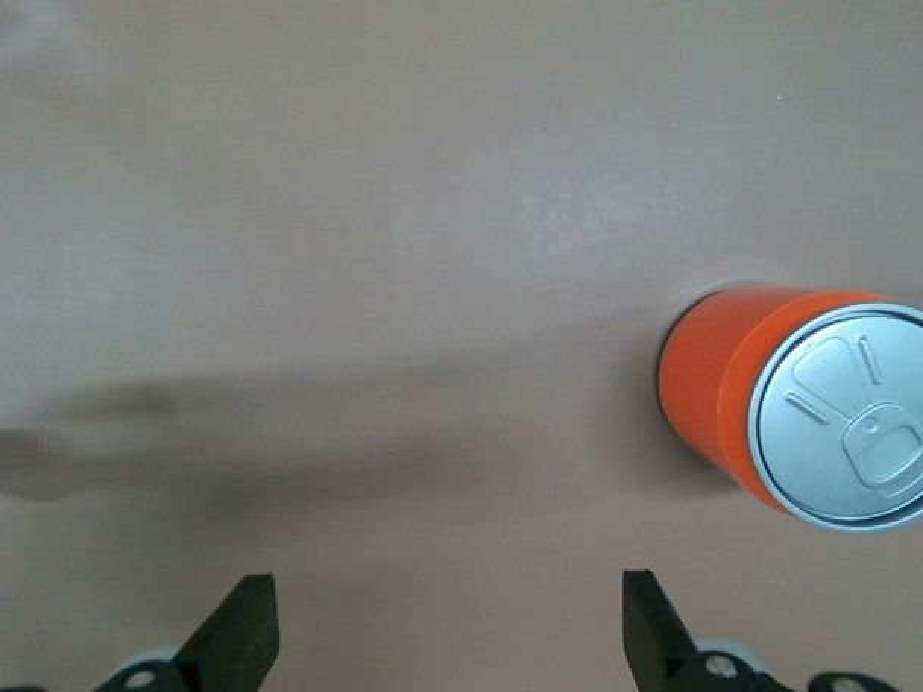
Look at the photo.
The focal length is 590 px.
Question: Is the can left or right of the gripper, and by how much?
Answer: Right 24.8cm

Question: Along the gripper frame's vertical axis, how far is the can from where the gripper points?
Answer: Up 0.9cm

